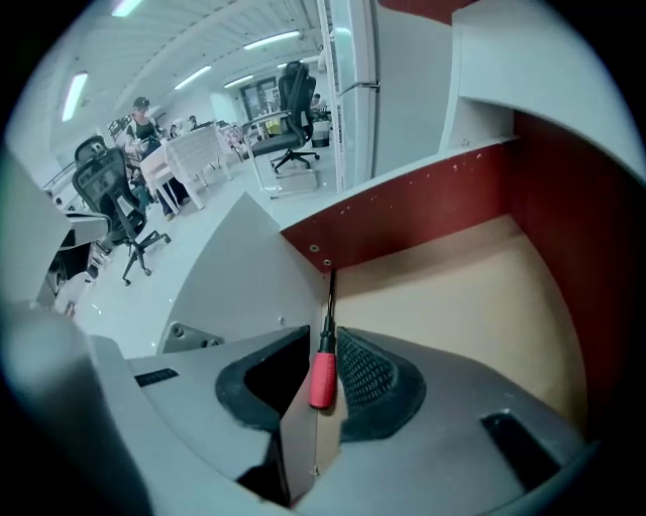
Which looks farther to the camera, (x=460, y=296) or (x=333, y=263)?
(x=333, y=263)

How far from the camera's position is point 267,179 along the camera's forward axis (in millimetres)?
1620

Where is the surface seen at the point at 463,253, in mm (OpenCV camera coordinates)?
(166, -1, 140)

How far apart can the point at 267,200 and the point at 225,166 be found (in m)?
1.130

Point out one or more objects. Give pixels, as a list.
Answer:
- red handle (321, 379)

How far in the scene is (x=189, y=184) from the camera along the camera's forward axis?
46.24 inches

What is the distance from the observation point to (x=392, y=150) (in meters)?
0.362

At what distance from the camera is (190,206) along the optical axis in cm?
155.9

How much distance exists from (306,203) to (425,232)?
111.4 cm

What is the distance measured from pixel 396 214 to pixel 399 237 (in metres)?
0.035

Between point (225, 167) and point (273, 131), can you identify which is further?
point (273, 131)

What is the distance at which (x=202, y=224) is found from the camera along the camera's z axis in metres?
1.216

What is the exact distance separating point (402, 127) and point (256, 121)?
0.961 m

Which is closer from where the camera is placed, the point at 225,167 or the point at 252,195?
the point at 252,195

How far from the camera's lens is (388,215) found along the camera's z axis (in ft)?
0.490

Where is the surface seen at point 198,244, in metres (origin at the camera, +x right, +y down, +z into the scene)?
(-0.991, -0.078, 1.036)

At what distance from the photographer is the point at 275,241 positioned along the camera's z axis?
0.540 ft

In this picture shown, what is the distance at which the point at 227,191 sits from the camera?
1594 millimetres
